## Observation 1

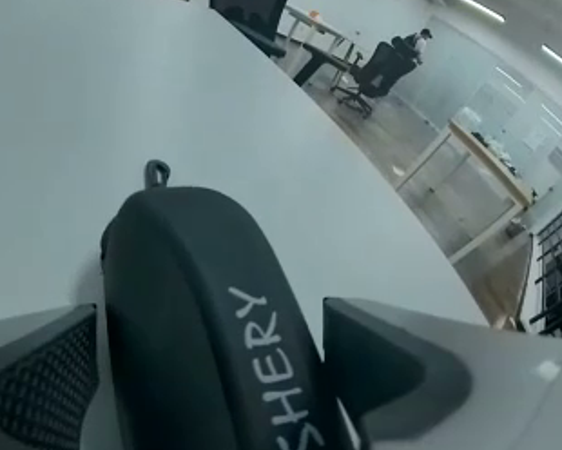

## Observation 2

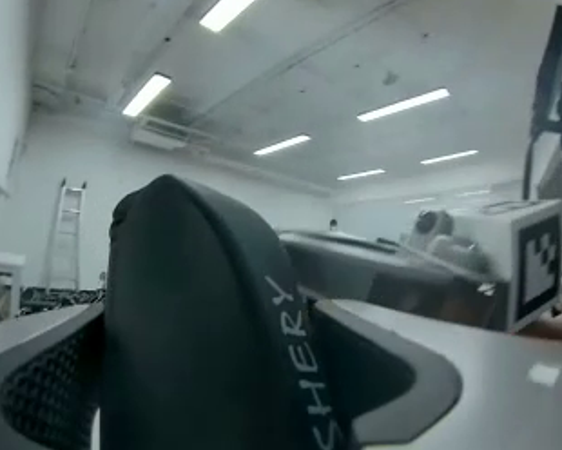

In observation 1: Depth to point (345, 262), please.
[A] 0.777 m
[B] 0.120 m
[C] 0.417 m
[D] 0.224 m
D
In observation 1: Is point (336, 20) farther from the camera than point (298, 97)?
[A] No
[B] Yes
B
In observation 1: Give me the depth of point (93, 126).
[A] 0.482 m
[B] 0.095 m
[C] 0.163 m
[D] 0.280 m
C
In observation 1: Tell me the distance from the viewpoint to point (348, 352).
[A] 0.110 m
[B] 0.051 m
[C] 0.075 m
C
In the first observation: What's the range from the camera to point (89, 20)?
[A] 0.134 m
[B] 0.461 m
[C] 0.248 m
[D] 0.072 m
C
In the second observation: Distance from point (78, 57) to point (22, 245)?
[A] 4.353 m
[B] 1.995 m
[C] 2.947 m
C
